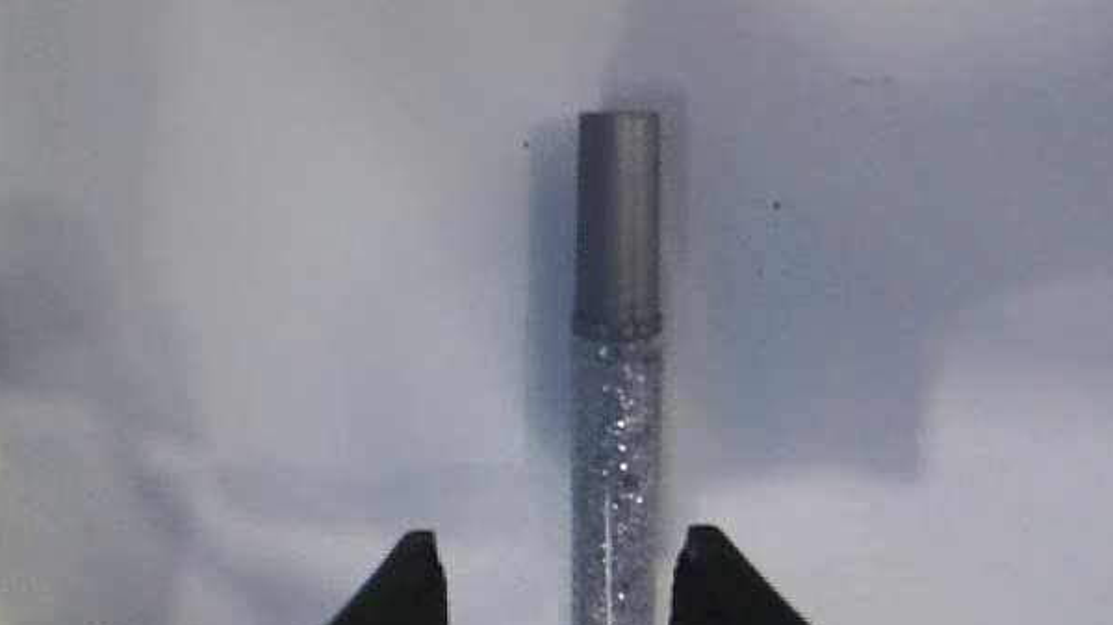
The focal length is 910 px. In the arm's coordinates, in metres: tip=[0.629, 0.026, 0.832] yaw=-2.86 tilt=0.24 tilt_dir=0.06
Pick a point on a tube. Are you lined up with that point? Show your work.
Tube: at (613, 512)
Where the gripper would land: (582, 479)
Offset right in the picture ≈ 0.005 m
Offset up in the picture ≈ -0.005 m
Picture right, in the arm's axes = (cos(yaw), sin(yaw)) = (cos(-2.86), sin(-2.86)) = (-0.961, -0.278)
Picture up, in the arm's axes = (-sin(yaw), cos(yaw)) = (0.278, -0.961)
Move = offset right × picture right + offset up × picture up = 0.005 × (-0.961, -0.278) + (-0.005) × (0.278, -0.961) = (-0.006, 0.003) m
New position = tip + move = (0.629, 0.026) + (-0.006, 0.003) = (0.623, 0.029) m
Distance to move = √((-0.006)² + 0.003²) = 0.007 m
Lined up (within 0.02 m)? 0.007 < 0.02, so yes
